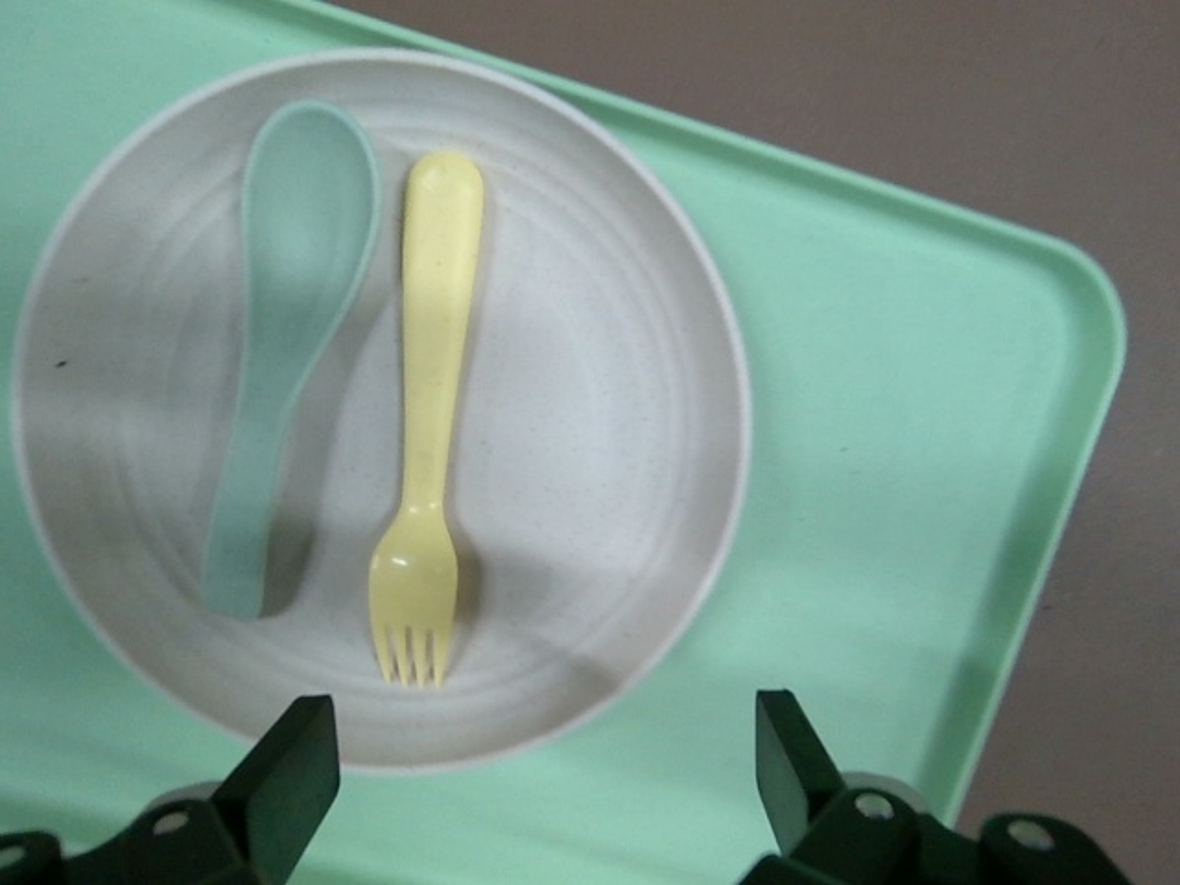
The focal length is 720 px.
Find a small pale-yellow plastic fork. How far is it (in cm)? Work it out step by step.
Pixel: (415, 566)
Edge pixels: (406, 682), (442, 152)
Size in the image = √((442 - 406)² + (682 - 152)²) = 531 px
True size ≈ 15.7 cm
Distance from the camera = focal length × true size / size in the image = 720 × 15.7 / 531 = 21.3 cm
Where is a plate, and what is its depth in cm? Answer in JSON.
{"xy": [600, 452], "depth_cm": 21.9}
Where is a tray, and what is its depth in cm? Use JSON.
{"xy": [935, 345], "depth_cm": 22.1}
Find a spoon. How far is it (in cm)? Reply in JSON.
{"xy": [314, 179], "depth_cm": 19.2}
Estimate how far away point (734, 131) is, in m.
0.21
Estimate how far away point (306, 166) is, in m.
0.19
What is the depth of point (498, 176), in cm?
20.3
